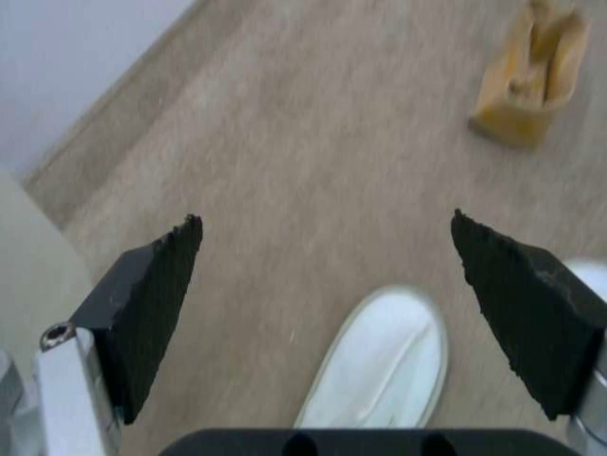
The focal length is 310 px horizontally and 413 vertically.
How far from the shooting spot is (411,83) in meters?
0.546

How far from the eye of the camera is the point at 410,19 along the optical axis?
0.626 m

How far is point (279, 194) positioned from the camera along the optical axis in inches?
19.28

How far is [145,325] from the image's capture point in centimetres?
8.5

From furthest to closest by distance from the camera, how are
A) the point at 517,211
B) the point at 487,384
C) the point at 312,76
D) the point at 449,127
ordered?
the point at 312,76, the point at 449,127, the point at 517,211, the point at 487,384

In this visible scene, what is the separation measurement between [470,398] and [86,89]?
2.468ft

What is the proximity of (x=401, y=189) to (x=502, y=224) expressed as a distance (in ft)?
0.439

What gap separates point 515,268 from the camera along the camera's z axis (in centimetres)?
9.0

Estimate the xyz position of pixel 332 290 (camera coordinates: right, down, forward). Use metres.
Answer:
(0.038, 0.060, 0.409)

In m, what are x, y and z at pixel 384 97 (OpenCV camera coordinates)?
(0.143, -0.175, 0.542)

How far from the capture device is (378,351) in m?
0.345

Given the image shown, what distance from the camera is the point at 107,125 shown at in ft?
2.125

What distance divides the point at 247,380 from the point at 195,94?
0.474 metres

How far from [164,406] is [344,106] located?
0.447 m

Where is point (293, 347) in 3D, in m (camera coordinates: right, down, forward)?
(-0.013, 0.111, 0.389)

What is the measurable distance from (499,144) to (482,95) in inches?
2.76

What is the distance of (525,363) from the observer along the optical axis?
0.088 meters

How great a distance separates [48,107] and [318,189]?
0.520 m

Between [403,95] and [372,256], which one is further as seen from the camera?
[403,95]

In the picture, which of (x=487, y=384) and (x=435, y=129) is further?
(x=435, y=129)

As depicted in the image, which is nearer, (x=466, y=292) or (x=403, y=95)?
(x=466, y=292)

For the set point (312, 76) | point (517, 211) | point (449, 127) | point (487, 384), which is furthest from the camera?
point (312, 76)

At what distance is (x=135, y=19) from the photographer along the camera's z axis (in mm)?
633
